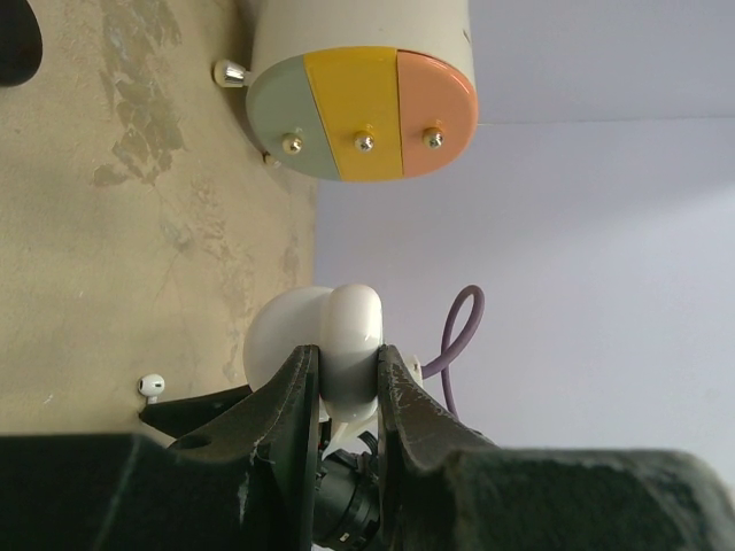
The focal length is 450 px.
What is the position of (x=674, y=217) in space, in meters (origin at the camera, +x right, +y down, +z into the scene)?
(0.580, -0.119, 0.850)

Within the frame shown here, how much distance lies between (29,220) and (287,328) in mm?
160

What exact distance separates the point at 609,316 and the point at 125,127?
0.826 m

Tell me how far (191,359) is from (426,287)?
53.1 centimetres

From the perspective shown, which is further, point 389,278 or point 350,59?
point 389,278

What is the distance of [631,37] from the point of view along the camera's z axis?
2.118 ft

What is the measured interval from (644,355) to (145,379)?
2.744ft

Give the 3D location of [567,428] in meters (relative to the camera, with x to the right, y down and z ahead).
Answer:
(0.352, 0.270, 0.803)

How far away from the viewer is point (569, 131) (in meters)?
0.884

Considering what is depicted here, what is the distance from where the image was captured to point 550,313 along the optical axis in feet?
2.730

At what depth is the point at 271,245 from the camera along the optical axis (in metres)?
0.598

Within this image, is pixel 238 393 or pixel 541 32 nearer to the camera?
pixel 238 393

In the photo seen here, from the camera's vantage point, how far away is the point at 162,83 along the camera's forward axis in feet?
1.100

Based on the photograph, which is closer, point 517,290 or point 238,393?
point 238,393

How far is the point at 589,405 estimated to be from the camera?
80.8cm

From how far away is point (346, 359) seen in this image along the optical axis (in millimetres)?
136

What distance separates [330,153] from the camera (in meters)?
0.512
